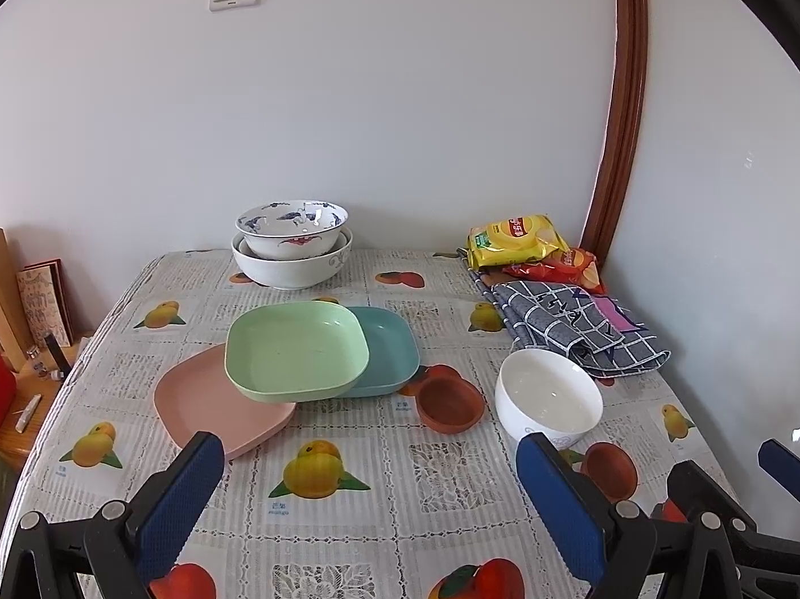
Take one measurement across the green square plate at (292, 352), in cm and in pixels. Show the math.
Actual size ≈ 14.6 cm
Opposite edges: (224, 357), (367, 346)
Size in pixels = sqrt((367 - 224)^2 + (357 - 346)^2) = 143 px
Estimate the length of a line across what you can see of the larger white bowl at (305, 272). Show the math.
Actual size ≈ 16.6 cm
Opposite edges: (237, 263), (347, 256)
Size in pixels = sqrt((347 - 237)^2 + (263 - 256)^2) = 110 px
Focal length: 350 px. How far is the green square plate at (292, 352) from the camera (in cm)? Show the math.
Distance from the camera = focal length * actual size / size in pixels = 350 * 14.6 / 143 = 35.7 cm
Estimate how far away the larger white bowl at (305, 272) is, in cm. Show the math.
Distance from the camera = focal length * actual size / size in pixels = 350 * 16.6 / 110 = 52.8 cm
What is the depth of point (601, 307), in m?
0.496
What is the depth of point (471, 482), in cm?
29.9
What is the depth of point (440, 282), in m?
0.590
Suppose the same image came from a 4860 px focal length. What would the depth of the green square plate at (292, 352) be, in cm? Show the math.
Distance from the camera = focal length * actual size / size in pixels = 4860 * 14.6 / 143 = 496.2 cm
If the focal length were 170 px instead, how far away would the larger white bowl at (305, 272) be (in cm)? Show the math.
Distance from the camera = focal length * actual size / size in pixels = 170 * 16.6 / 110 = 25.7 cm
